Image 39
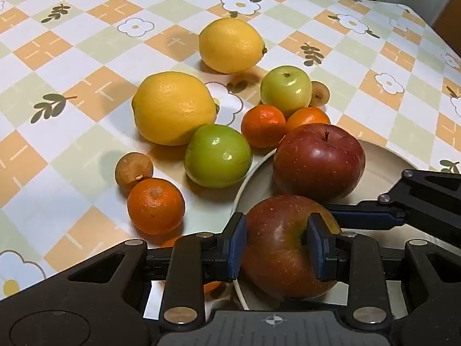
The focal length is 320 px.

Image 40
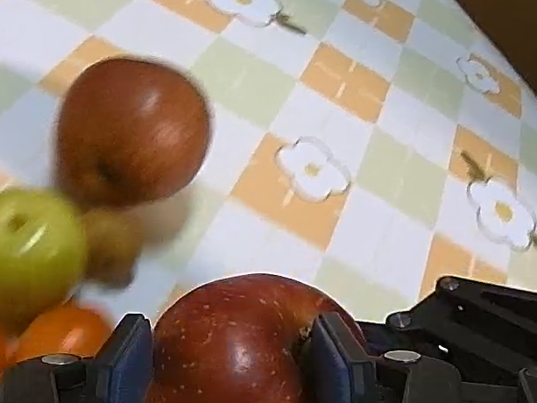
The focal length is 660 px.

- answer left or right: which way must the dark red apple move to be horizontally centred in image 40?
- right
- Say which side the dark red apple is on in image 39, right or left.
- right
